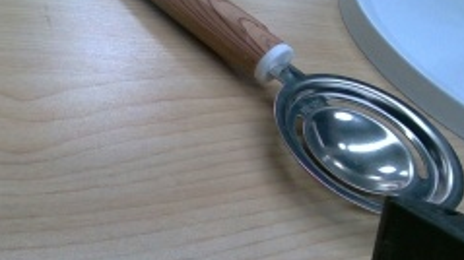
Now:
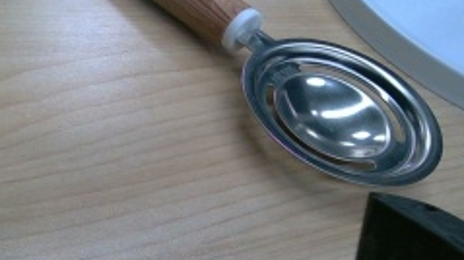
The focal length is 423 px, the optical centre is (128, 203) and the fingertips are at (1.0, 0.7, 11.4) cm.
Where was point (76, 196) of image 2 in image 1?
[114, 211]
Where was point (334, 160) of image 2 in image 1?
[360, 191]
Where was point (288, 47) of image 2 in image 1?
[317, 82]
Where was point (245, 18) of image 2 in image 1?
[278, 52]
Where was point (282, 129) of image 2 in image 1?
[311, 158]
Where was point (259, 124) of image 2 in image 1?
[289, 153]
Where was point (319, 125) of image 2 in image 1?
[345, 157]
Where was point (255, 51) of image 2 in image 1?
[286, 84]
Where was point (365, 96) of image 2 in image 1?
[390, 132]
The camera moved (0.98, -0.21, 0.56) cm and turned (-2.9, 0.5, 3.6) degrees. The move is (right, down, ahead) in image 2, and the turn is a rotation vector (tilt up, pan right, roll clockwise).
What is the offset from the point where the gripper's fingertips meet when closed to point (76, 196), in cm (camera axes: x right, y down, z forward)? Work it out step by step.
Same point in image 1: (114, 211)
Lens distortion: small
Without the rotation = (114, 211) rotated by (2.9, -0.5, -3.6) degrees = (110, 191)
Disparity in x = 110 - 76 = 34 px
Pixels from centre = 110 - 128 = -18 px
Depth = (focal length * move right - pixels from centre * move ahead) / disparity = (423 * 0.98 - (-18) * 0.56) / 34 = (414.54 - (-10.08)) / 34 = 424.62 / 34 = 12.5 cm
Right of the camera = (x - centre x) * depth / focal length = (76 - 128) * 12.5 / 423 = -1.5 cm
Down from the camera = (y - centre y) * depth / focal length = (196 - 203) * 12.5 / 423 = -0.2 cm
Offset = (right, down, depth) - fingertips = (-1.5, -0.2, 12.5) - (1.0, 0.7, 11.4) = (-2.5, -0.9, 1.1) cm
Is that point where the fingertips would close? maybe
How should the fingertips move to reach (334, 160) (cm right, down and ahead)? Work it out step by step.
Same point in image 1: (360, 191)
Lens distortion: small
Without the rotation = (360, 191) rotated by (2.9, -0.5, -3.6) degrees = (354, 155)
Disparity in x = 354 - 334 = 20 px
Pixels from centre = 354 - 128 = 226 px
Depth = (focal length * move right - pixels from centre * move ahead) / disparity = (423 * 0.98 - 226 * 0.56) / 20 = (414.54 - 126.56) / 20 = 287.98 / 20 = 14.4 cm
Right of the camera = (x - centre x) * depth / focal length = (334 - 128) * 14.4 / 423 = 7.0 cm
Down from the camera = (y - centre y) * depth / focal length = (160 - 203) * 14.4 / 423 = -1.5 cm
Offset = (right, down, depth) - fingertips = (7.0, -1.5, 14.4) - (1.0, 0.7, 11.4) = (6.0, -2.2, 3.0) cm
Is that point where the fingertips would close? no
